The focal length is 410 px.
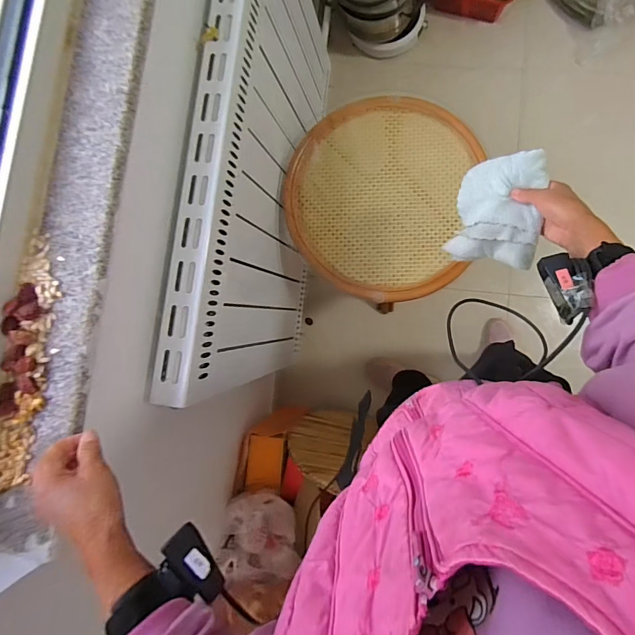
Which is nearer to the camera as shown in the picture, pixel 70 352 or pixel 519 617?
pixel 519 617

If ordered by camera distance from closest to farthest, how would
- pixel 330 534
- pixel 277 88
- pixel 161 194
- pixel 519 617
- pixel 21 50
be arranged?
pixel 519 617, pixel 330 534, pixel 21 50, pixel 161 194, pixel 277 88

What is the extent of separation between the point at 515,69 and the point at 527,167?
1125 millimetres

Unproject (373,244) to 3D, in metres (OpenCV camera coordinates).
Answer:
(0.132, -0.169, 0.891)

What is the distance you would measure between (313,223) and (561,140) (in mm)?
1183

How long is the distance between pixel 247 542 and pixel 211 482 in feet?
0.537

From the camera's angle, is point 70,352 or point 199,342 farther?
point 199,342

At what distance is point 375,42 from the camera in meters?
1.308

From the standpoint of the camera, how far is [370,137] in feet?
2.898

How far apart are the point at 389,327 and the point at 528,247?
3.112ft

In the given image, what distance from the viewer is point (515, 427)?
0.228 m

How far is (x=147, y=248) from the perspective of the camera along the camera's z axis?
2.190 ft

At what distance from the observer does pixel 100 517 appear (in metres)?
0.441

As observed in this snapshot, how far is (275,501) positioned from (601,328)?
905 millimetres

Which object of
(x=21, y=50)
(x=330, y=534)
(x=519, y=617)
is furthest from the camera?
(x=21, y=50)

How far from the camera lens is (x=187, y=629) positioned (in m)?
0.401

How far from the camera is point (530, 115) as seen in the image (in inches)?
55.21

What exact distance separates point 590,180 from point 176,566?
173.7 centimetres

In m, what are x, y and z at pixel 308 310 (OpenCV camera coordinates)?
(-0.018, -0.037, 1.429)

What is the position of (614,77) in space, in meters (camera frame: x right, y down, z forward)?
(1.035, -0.834, 1.212)

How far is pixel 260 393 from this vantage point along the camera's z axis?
122.8cm

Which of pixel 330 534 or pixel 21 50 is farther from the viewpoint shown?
pixel 21 50

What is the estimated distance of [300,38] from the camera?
93.3 cm
